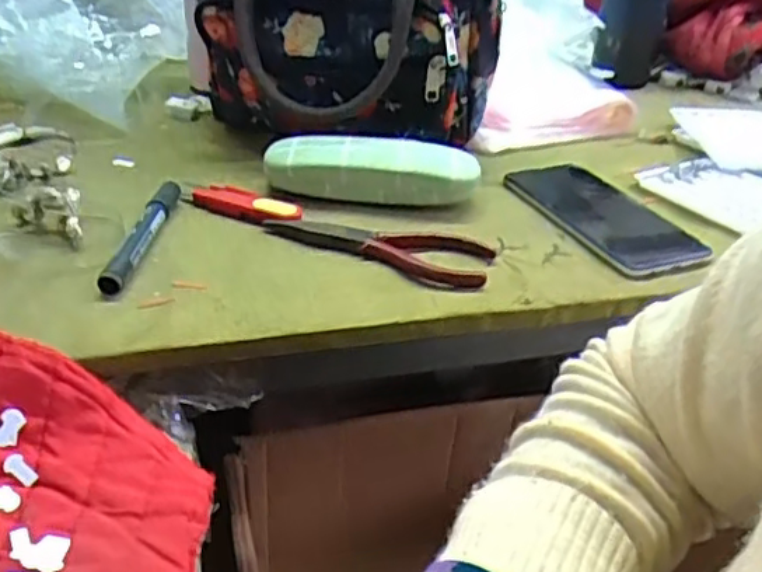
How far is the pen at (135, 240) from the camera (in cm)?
51.7
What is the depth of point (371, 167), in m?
0.565
